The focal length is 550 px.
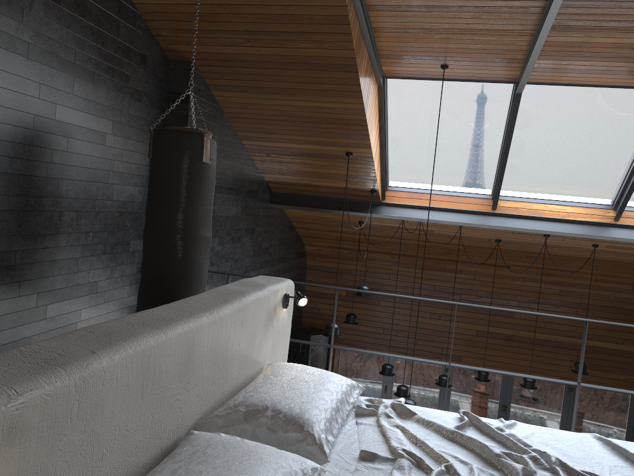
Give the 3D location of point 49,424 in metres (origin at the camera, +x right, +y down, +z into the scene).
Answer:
(-0.60, 0.42, 1.23)

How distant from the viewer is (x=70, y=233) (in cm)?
354

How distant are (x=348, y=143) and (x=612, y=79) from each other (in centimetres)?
240

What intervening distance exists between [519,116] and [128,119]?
3775 mm

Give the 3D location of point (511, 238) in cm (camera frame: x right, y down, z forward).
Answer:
(249, 2, 705)

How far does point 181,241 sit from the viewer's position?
3.44 m

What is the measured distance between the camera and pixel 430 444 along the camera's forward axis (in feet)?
7.28

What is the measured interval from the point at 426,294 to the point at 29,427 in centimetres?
794

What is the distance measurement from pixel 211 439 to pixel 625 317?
805 centimetres

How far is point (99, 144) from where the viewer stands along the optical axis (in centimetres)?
374

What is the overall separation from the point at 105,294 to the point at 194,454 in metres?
2.70

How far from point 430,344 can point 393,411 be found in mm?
6493

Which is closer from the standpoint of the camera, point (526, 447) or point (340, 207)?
point (526, 447)

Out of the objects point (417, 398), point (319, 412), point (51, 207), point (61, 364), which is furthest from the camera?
point (417, 398)

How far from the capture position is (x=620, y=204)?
19.8 feet

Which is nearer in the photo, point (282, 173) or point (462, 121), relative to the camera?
point (462, 121)

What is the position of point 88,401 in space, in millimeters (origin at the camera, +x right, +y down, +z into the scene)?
(-565, 406, 1357)

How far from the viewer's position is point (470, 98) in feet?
18.1

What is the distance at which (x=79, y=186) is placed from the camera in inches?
141

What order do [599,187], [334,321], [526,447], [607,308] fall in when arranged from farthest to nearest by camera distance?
[607,308]
[599,187]
[334,321]
[526,447]

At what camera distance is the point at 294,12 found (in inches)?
148

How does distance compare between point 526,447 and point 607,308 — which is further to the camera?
point 607,308

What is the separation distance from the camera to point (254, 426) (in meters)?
1.98
